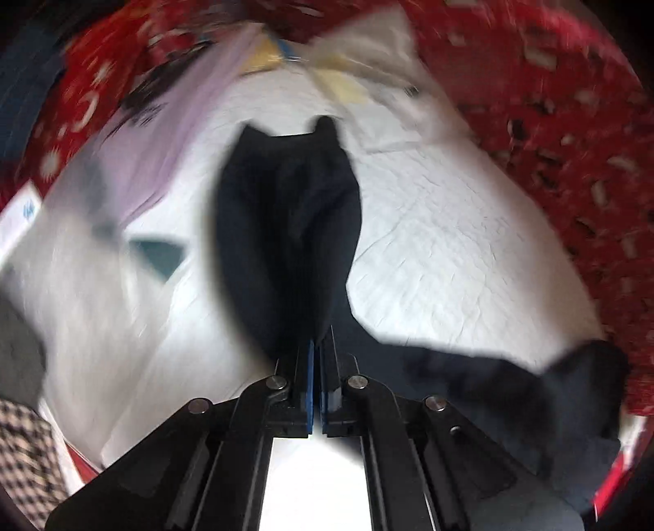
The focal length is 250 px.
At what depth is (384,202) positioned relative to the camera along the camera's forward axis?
0.614ft

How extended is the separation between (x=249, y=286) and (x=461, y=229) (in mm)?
172

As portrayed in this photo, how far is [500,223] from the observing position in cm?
18.9

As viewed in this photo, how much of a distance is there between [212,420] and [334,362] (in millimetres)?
48

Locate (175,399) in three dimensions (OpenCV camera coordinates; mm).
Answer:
(-105, 99, 148)

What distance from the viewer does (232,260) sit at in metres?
0.164

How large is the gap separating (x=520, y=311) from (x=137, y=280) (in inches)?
12.89

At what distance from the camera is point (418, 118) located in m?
0.215

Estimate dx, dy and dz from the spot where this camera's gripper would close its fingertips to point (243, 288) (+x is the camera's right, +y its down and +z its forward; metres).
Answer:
(-0.046, -0.021, 0.028)

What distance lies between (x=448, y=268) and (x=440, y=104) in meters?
0.194

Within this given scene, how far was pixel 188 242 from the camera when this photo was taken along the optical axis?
0.178 metres

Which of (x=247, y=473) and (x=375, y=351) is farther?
(x=375, y=351)

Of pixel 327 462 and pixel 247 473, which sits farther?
pixel 327 462

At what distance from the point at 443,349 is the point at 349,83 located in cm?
27.8

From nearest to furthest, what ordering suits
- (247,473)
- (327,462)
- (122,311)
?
(247,473)
(327,462)
(122,311)

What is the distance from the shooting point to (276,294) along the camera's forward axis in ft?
0.500

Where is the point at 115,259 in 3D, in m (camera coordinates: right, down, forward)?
(-0.178, -0.007, 0.173)

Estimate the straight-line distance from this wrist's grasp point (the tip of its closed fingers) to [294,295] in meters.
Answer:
0.026

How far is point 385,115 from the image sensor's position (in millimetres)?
214

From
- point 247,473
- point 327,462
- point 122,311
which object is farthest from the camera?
point 122,311

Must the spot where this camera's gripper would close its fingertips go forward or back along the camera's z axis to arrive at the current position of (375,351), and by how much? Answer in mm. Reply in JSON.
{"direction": "forward", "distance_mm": 25}

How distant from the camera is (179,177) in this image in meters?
0.195

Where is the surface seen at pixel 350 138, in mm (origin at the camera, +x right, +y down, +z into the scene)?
(32, -116, 205)

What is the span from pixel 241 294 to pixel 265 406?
0.101 metres

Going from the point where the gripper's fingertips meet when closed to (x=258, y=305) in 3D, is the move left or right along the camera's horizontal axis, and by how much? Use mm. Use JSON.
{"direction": "left", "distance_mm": 35}

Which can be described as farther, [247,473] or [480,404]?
[480,404]

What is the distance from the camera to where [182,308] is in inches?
6.52
